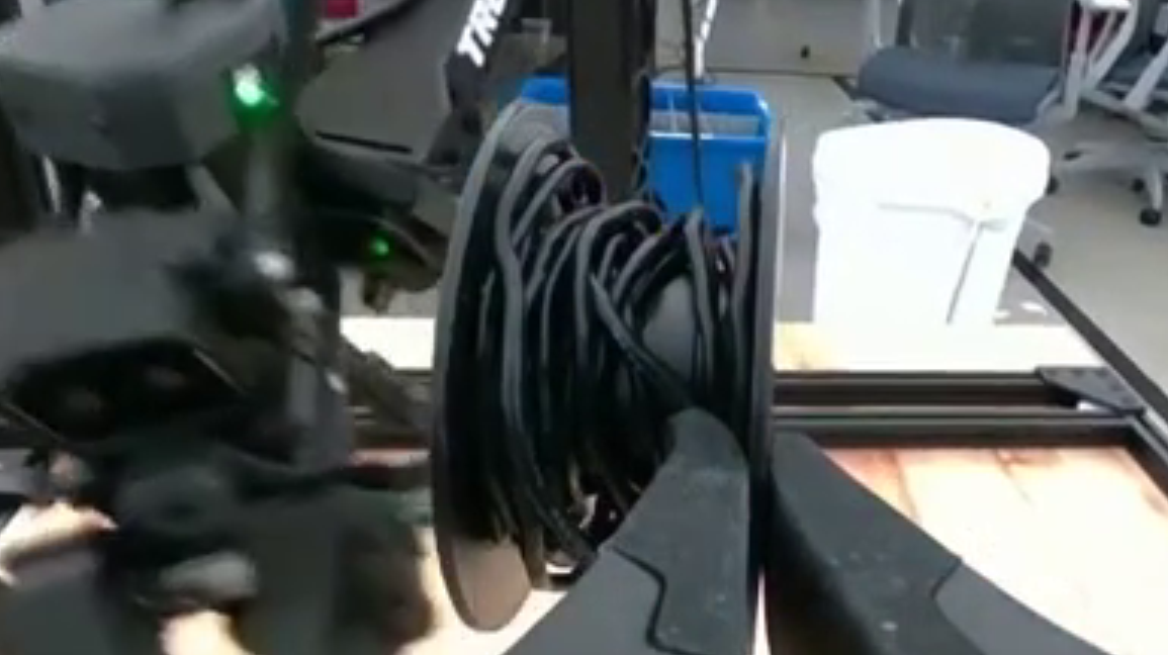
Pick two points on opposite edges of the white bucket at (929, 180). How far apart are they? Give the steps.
Actual size ≈ 37.9 cm
Edges: (817, 222), (1023, 222)
Apparent size = 1023 − 817 = 206 px
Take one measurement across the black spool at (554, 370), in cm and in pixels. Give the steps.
Actual size ≈ 4.0 cm
Edges: (436, 364), (772, 382)
Apparent size = √((772 − 436)² + (382 − 364)²) = 336 px
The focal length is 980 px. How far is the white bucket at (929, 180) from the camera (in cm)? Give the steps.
Distance = focal length × actual size / apparent size = 980 × 37.9 / 206 = 180.3 cm
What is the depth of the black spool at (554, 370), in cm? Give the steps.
Distance = focal length × actual size / apparent size = 980 × 4.0 / 336 = 11.7 cm
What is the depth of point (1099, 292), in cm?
277.5
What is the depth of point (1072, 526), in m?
0.615
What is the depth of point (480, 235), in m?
0.123
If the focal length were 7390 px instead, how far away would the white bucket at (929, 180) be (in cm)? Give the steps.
Distance = focal length × actual size / apparent size = 7390 × 37.9 / 206 = 1359.6 cm
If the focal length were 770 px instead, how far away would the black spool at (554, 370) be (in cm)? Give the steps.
Distance = focal length × actual size / apparent size = 770 × 4.0 / 336 = 9.2 cm
